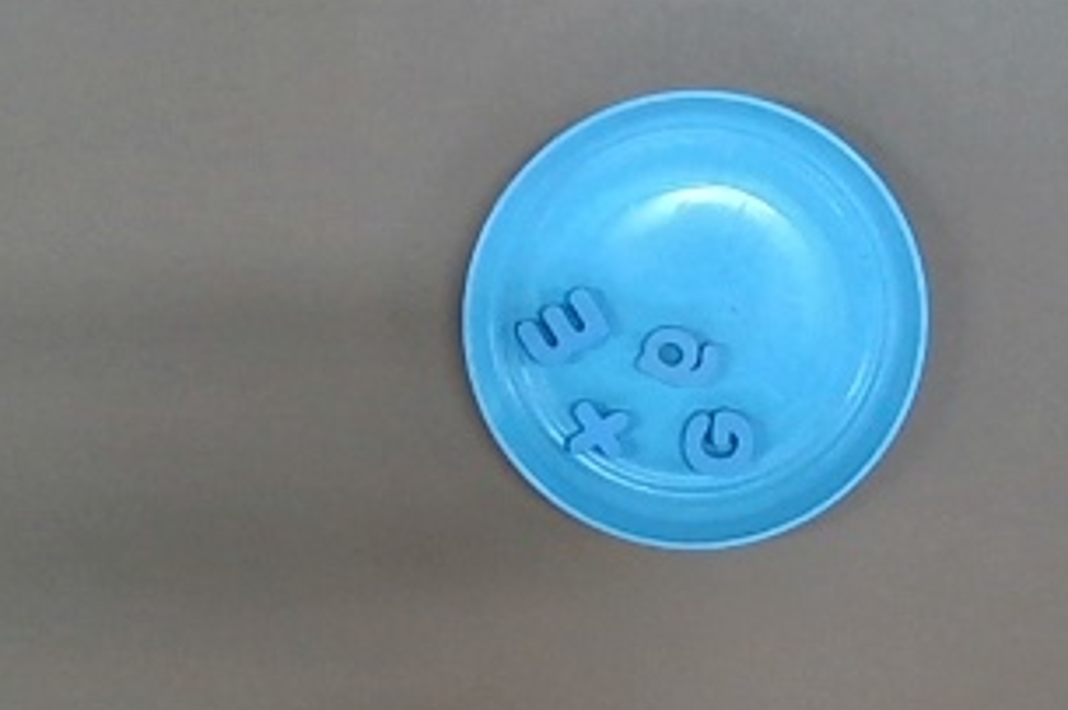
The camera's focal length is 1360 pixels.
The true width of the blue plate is 19.7 centimeters.
